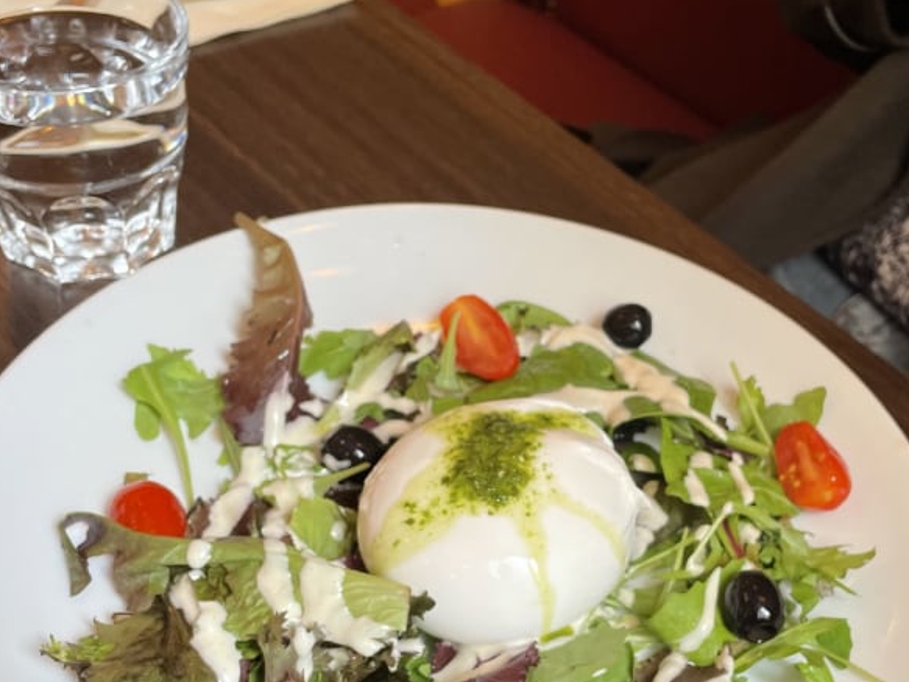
Prompt: What's the camera depth reading for the red lettuce leaf seen at (x=265, y=337), in cm?
Response: 53.4 cm

Prompt: How far is the folded napkin seen at (x=247, y=0) from me, looking through this camera, in cm?
Response: 69.1 cm

